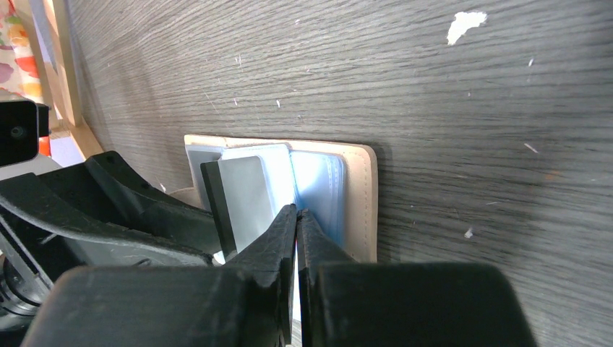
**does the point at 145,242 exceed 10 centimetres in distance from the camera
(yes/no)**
Yes

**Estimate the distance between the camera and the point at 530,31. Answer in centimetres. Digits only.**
7.4

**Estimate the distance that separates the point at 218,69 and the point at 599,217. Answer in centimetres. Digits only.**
16.6

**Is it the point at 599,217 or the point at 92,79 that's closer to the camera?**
point at 599,217

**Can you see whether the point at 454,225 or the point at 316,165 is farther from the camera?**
point at 316,165

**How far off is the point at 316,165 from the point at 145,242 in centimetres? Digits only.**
10.2

